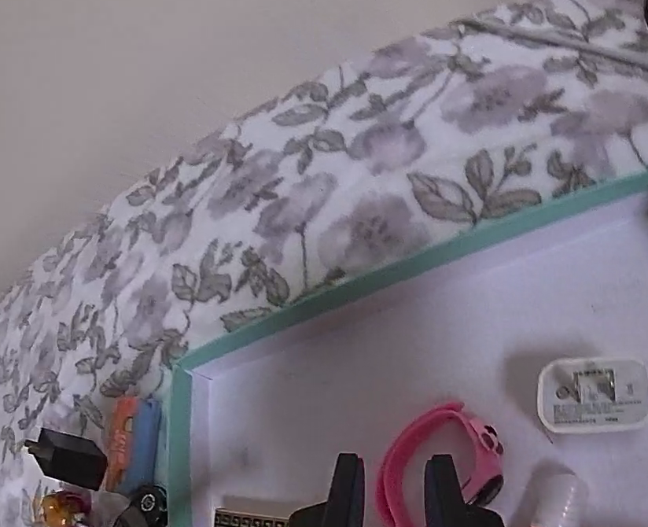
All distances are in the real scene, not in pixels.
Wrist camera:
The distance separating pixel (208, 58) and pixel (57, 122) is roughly 20.7 cm.
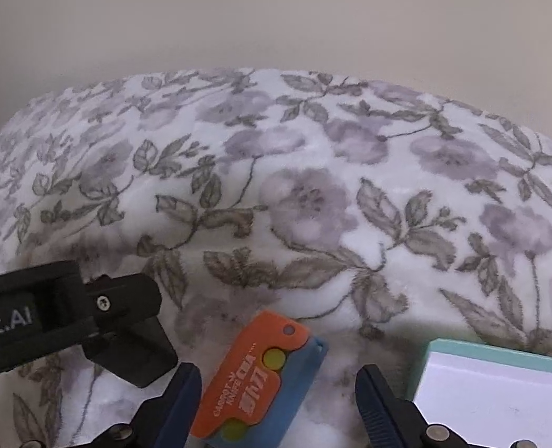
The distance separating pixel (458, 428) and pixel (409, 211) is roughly 13.6 cm.
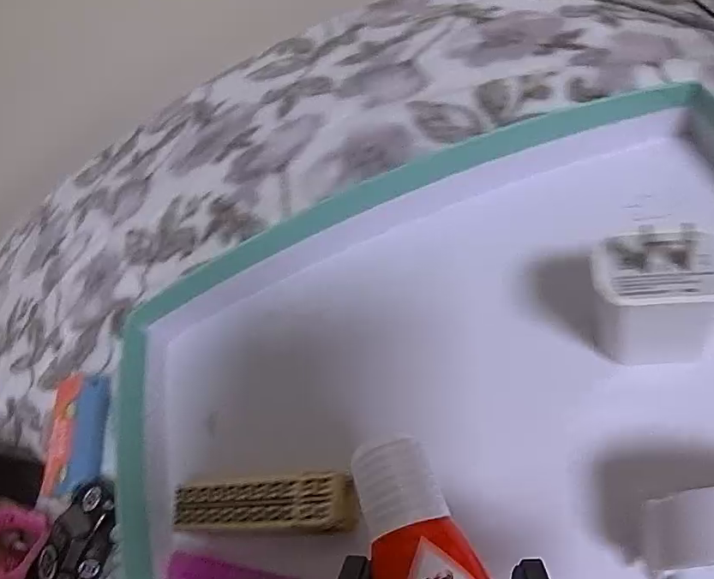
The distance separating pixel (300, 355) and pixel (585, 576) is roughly 14.3 cm.
